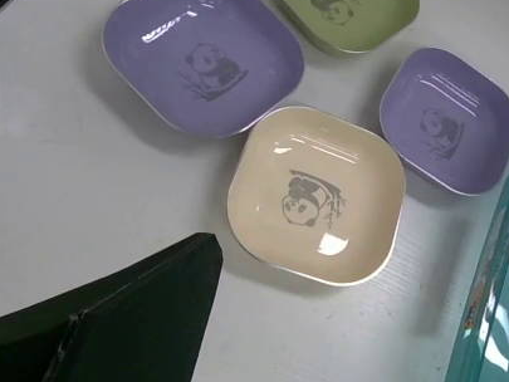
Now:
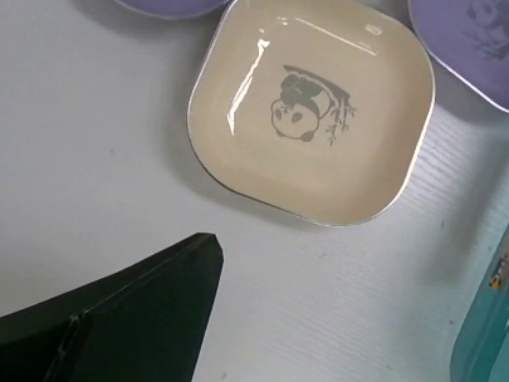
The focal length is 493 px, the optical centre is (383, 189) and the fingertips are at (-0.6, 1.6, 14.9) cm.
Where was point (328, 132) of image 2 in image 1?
[326, 218]
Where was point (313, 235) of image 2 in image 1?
[321, 301]
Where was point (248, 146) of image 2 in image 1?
[267, 231]
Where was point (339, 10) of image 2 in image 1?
[332, 128]
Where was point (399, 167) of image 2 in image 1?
[384, 238]
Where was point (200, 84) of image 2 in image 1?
[235, 184]
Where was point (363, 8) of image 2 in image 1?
[350, 125]
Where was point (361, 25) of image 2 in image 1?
[348, 138]
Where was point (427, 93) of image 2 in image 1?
[400, 183]
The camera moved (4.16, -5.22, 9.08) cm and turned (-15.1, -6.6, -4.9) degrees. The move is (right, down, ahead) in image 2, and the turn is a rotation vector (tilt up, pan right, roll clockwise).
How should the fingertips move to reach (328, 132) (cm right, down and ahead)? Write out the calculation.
Same point in image 1: (326, 218)
Lens distortion: small
Without the rotation = (326, 218) rotated by (15.1, 6.6, 4.9) degrees = (386, 84)
Disparity in x = 386 - 328 = 58 px
Pixels from centre = 386 - 383 = 3 px
Depth = (focal length * move right - pixels from centre * move ahead) / disparity = (493 * 4.16 - 3 * 9.08) / 58 = (2050.88 - 27.24) / 58 = 2023.64 / 58 = 34.9 cm
Right of the camera = (x - centre x) * depth / focal length = (328 - 383) * 34.9 / 493 = -3.9 cm
Down from the camera = (y - centre y) * depth / focal length = (132 - 189) * 34.9 / 493 = -4.0 cm
Offset = (right, down, depth) - fingertips = (-3.9, -4.0, 34.9) - (-0.6, 1.6, 14.9) = (-3.3, -5.6, 20.0) cm
Between the fingers? no
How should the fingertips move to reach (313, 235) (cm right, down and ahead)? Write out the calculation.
Same point in image 1: (321, 301)
Lens distortion: small
Without the rotation = (321, 301) rotated by (15.1, 6.6, 4.9) degrees = (376, 166)
Disparity in y = 166 - 235 = -69 px
Pixels from centre = 166 - 189 = -23 px
Depth = (focal length * move down - pixels from centre * move ahead) / disparity = (493 * (-5.22) - (-23) * 9.08) / (-69) = (-2573.46 - (-208.84)) / (-69) = -2364.62 / (-69) = 34.3 cm
Right of the camera = (x - centre x) * depth / focal length = (313 - 383) * 34.3 / 493 = -4.9 cm
Down from the camera = (y - centre y) * depth / focal length = (235 - 189) * 34.3 / 493 = 3.2 cm
Offset = (right, down, depth) - fingertips = (-4.9, 3.2, 34.3) - (-0.6, 1.6, 14.9) = (-4.3, 1.6, 19.4) cm
Between the fingers? no
